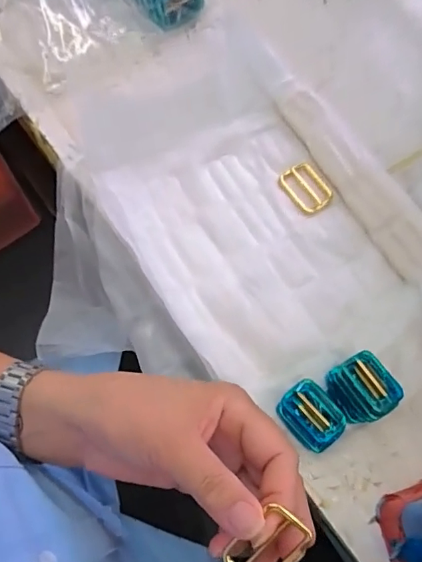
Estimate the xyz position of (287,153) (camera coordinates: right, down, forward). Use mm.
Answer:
(66, -103, 460)

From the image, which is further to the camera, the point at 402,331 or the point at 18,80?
the point at 18,80

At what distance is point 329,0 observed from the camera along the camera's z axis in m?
0.528

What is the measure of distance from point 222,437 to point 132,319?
15.4cm

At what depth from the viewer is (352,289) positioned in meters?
0.405

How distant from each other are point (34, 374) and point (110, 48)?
324 millimetres

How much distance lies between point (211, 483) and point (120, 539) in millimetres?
129

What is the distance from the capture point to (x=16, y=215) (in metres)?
1.166

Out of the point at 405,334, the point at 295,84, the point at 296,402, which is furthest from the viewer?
the point at 295,84

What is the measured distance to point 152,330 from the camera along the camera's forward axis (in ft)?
1.276

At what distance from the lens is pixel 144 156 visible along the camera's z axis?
17.23 inches

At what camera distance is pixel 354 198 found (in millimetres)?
431

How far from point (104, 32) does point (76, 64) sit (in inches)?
1.50

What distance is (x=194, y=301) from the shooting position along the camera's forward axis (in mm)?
392

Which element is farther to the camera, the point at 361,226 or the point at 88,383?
the point at 361,226

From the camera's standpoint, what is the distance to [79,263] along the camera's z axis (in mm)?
471

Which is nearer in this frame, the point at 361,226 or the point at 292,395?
the point at 292,395

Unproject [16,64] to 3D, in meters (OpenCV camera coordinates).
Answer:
(-0.175, -0.186, 0.486)

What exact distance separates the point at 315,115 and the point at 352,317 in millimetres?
181

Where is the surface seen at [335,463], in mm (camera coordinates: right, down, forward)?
(92, 136, 348)

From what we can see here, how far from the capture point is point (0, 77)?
1.569 feet

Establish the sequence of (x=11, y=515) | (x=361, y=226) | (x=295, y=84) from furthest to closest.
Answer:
(x=295, y=84) > (x=361, y=226) > (x=11, y=515)

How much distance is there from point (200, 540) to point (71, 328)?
0.753ft
